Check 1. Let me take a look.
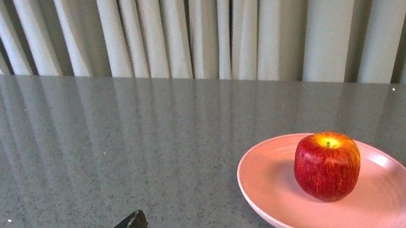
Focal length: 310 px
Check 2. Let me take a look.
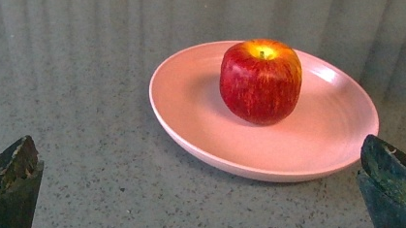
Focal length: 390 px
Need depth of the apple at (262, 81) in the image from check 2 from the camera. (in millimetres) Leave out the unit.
301
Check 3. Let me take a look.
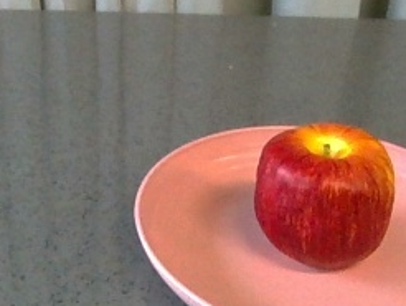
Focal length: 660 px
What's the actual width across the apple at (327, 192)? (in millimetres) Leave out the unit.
65
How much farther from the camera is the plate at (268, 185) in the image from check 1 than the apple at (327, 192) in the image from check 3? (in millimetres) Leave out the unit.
60
